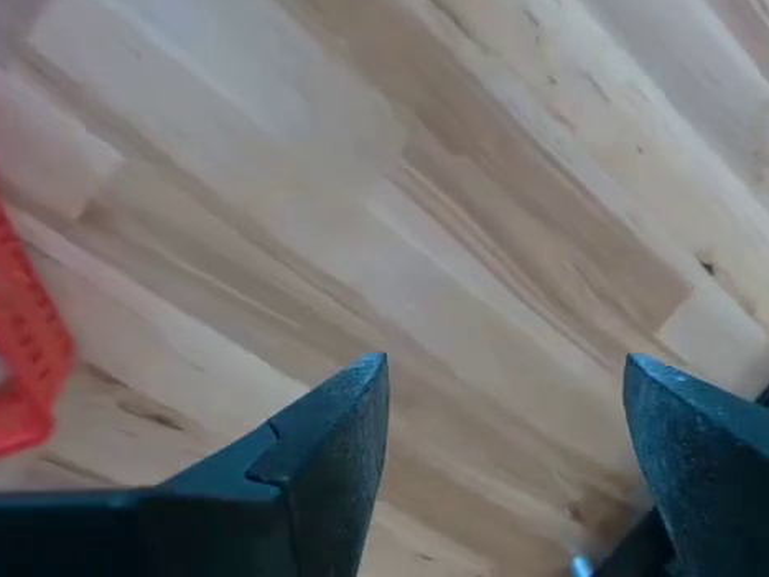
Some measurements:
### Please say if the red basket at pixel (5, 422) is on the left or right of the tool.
It's left for the red basket at pixel (5, 422).

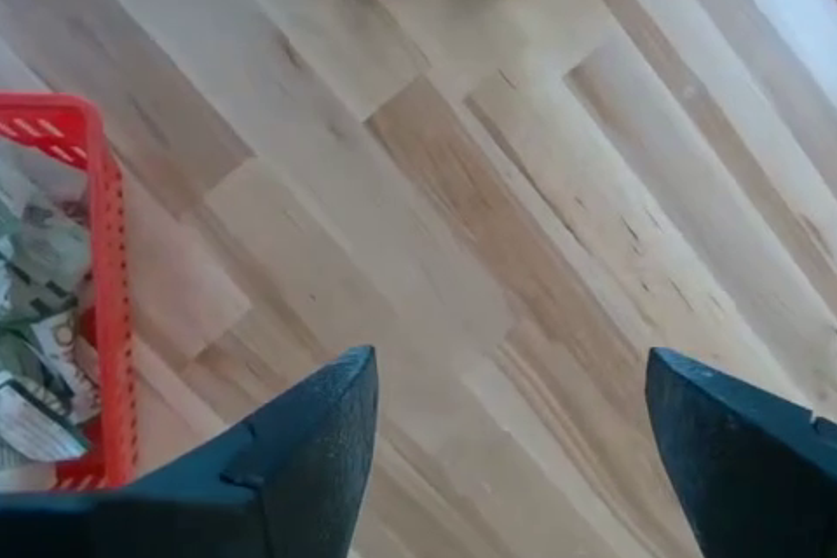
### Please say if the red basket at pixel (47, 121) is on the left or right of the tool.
It's left for the red basket at pixel (47, 121).

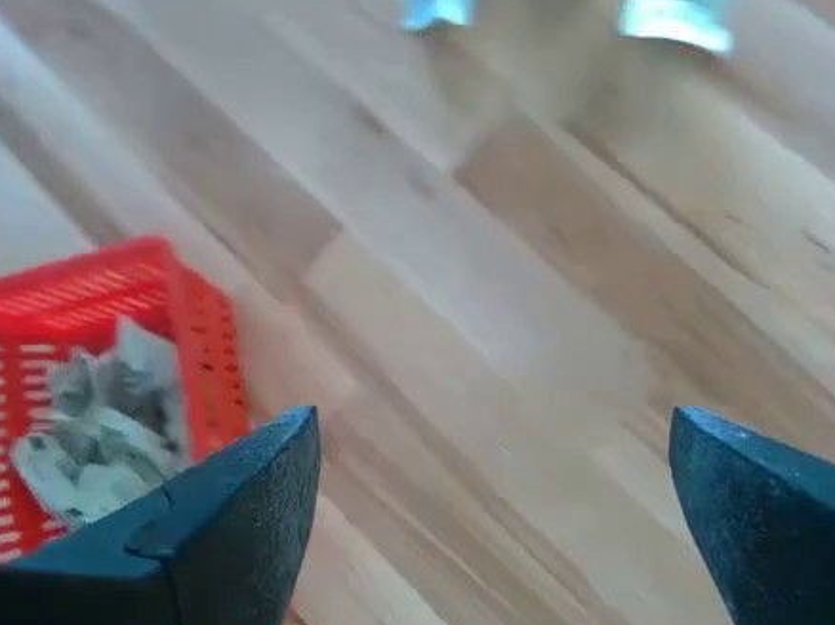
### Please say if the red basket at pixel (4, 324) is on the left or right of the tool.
It's left for the red basket at pixel (4, 324).

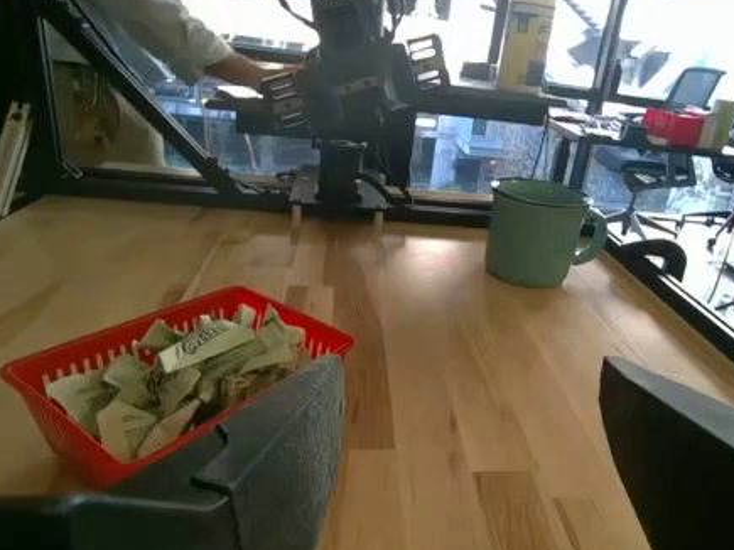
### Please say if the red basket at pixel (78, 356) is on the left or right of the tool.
It's left for the red basket at pixel (78, 356).

